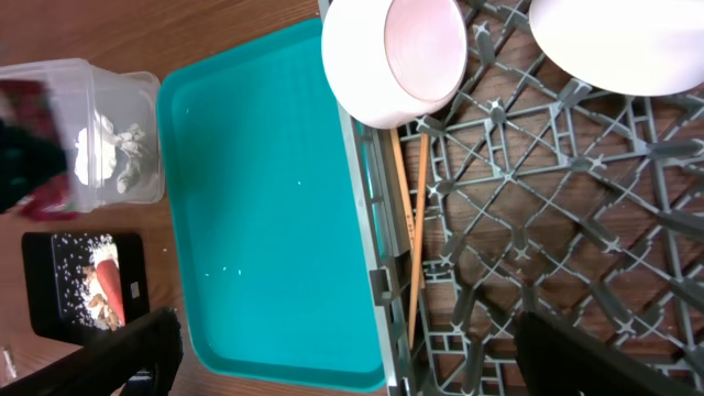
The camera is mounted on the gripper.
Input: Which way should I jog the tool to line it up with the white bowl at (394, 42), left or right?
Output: Right.
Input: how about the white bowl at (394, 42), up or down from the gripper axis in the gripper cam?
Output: Up.
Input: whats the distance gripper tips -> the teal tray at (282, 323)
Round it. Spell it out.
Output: Thirty-eight centimetres.
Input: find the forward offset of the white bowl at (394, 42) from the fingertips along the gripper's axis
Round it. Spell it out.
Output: Nineteen centimetres.
